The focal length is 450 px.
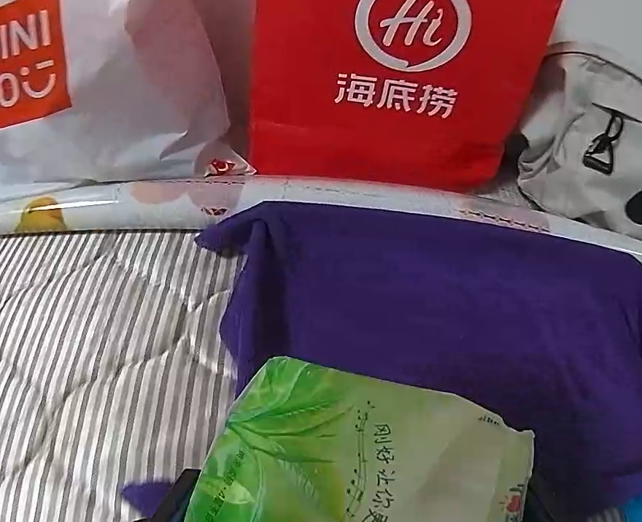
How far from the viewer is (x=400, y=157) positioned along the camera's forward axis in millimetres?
382

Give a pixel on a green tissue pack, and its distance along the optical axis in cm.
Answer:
(368,499), 8.2 cm

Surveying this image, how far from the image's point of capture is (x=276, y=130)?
36.9 cm

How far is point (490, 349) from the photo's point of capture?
0.28m

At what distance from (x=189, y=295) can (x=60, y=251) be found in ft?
0.40

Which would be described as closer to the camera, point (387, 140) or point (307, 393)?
point (307, 393)

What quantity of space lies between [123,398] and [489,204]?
305 millimetres

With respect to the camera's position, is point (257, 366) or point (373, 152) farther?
point (373, 152)

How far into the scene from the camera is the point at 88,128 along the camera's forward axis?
0.28 metres

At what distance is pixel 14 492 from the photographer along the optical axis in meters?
0.18

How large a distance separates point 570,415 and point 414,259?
15.4cm

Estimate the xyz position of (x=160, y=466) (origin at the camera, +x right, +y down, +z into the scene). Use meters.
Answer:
(-0.087, 0.103, 0.206)

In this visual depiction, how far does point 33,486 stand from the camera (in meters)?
0.19

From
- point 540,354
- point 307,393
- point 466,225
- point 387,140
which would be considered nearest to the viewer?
point 307,393

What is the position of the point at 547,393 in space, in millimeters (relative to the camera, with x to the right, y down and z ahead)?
(150, 82, 259)

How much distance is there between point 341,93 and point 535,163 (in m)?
0.21

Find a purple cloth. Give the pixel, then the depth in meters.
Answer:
(456, 331), 0.288 meters

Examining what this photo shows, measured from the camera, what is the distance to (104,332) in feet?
0.86

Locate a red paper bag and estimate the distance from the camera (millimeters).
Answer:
(397, 33), 305 millimeters

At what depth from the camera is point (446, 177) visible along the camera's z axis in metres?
0.40
